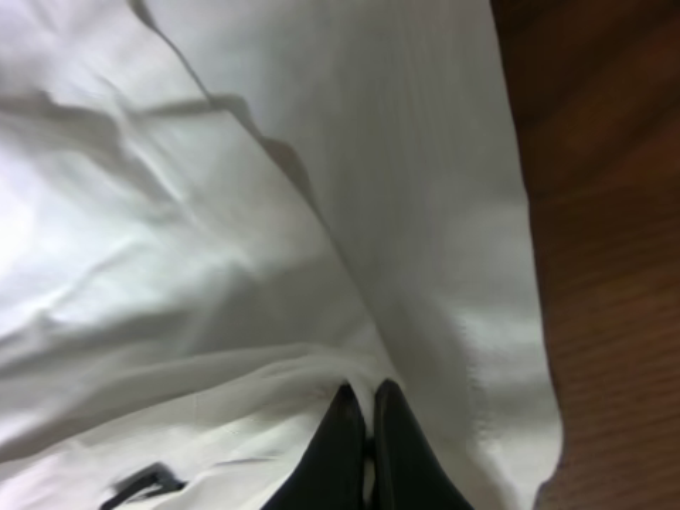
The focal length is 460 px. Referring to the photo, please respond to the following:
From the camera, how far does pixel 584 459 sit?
0.134 m

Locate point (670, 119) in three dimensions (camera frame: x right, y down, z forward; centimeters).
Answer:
(8.9, -3.6, 11.6)

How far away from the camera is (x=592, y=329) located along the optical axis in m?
0.127

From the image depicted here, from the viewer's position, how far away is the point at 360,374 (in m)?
0.135

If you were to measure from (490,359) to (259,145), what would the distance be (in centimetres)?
8.9

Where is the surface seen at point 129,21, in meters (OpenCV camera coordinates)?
(-0.056, -0.062, 0.126)

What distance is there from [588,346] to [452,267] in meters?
0.046

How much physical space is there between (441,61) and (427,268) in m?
0.056

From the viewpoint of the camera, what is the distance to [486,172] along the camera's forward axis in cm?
12.3

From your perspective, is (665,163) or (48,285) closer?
(665,163)

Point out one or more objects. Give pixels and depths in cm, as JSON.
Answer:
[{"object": "bench", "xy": [672, 255], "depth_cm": 12.1}, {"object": "small black label", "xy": [135, 486], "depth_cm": 14.7}]

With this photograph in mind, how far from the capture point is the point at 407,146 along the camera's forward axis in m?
0.124

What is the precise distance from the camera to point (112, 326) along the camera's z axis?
0.143 metres

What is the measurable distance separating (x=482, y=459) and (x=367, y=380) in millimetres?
42

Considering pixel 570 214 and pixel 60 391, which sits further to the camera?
pixel 60 391

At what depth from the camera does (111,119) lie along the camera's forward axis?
5.21 inches

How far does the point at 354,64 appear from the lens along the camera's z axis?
4.81 inches
